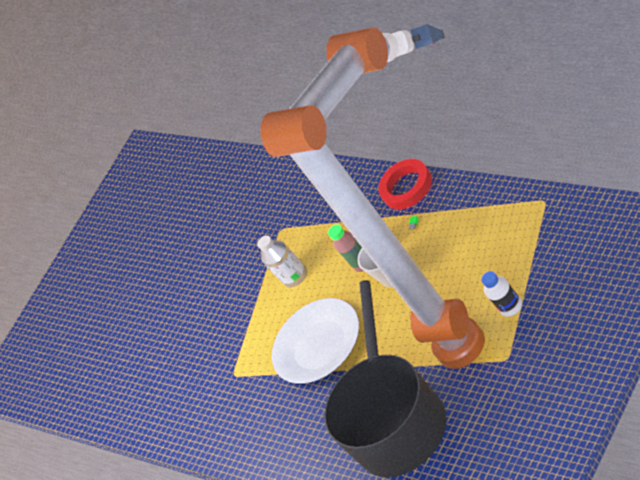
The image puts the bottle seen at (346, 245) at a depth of 3.78 m.
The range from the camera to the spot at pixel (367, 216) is 3.29 m.
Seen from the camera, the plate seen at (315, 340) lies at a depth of 3.79 m.
